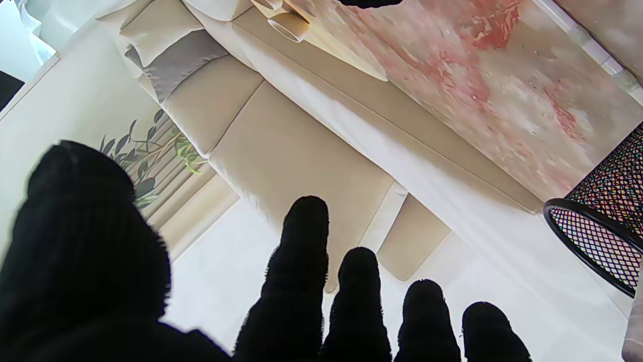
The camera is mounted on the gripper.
At what distance from the camera does the spot at pixel (520, 262) appear? In centimeters, please. Just the number.
Answer: 48.7
Estimate the distance from the camera to the spot at pixel (574, 304). In centimeters, please. Just the number.
Answer: 44.9
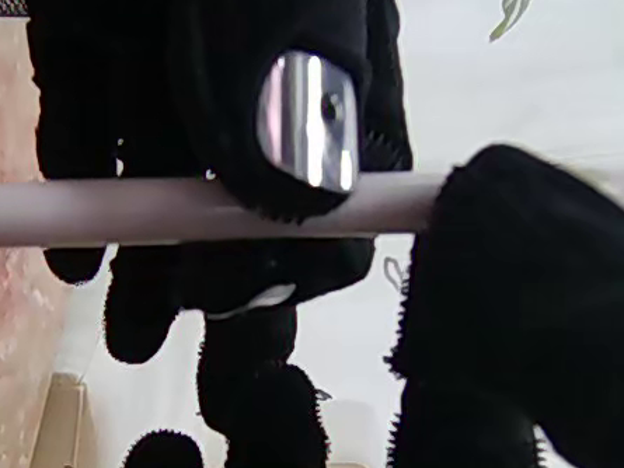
At what distance from the camera does the spot at pixel (52, 3) appear? In centimeters, please. Just the number.
Answer: 17.5
Estimate the distance from the camera to the spot at pixel (131, 352). In centimeters, please. Just the number.
Answer: 20.1
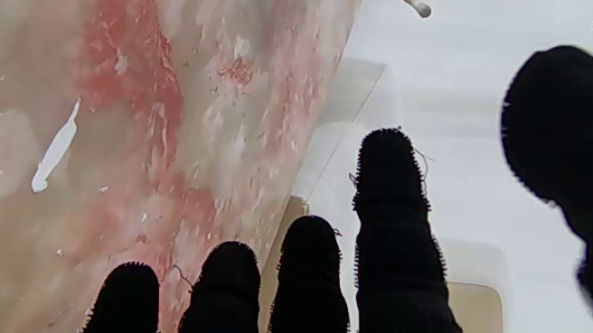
At what distance from the camera does the fleck at (55, 155) appear? In centimeters, please. Just the number.
Answer: 23.2
Estimate the distance from the camera to the spot at pixel (266, 129). In centimeters, please. Just the number.
Answer: 48.0
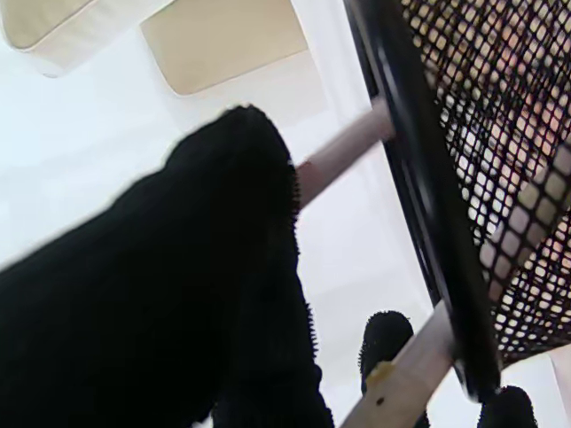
At what distance from the camera does the spot at pixel (364, 245) appear? In centimeters, please. Just the number.
Answer: 43.9
Estimate the distance from the camera to the spot at pixel (13, 24). In centimeters, please. Just the number.
Answer: 41.8
